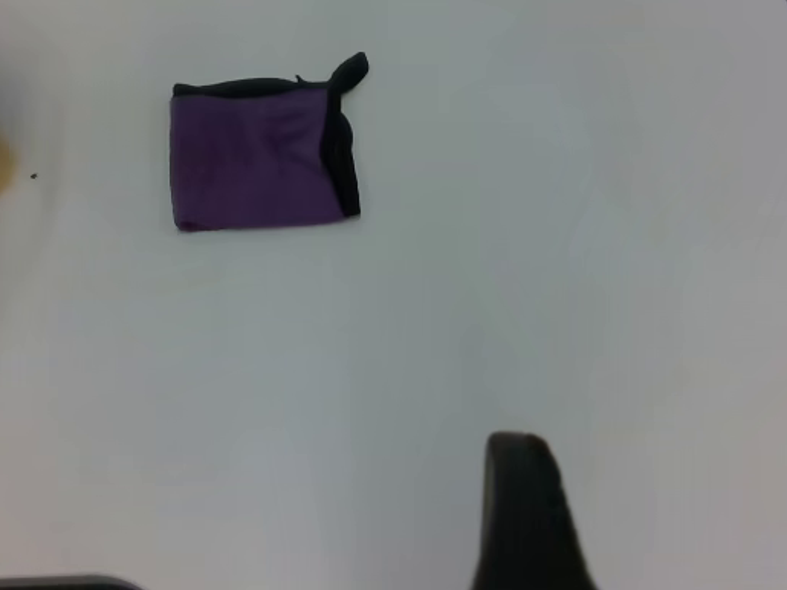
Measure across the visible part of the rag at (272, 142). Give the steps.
Real span: about 11.3 cm
Endpoints: (171, 148), (352, 138)
Apparent span = sqrt((352 - 171)^2 + (148 - 138)^2) = 181 px
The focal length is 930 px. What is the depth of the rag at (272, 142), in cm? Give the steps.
Depth = focal length * real span / apparent span = 930 * 11.3 / 181 = 58.1 cm
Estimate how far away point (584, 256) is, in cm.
53.9
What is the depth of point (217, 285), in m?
0.535
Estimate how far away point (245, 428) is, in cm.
48.8
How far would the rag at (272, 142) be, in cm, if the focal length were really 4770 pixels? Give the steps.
Depth = focal length * real span / apparent span = 4770 * 11.3 / 181 = 297.8 cm
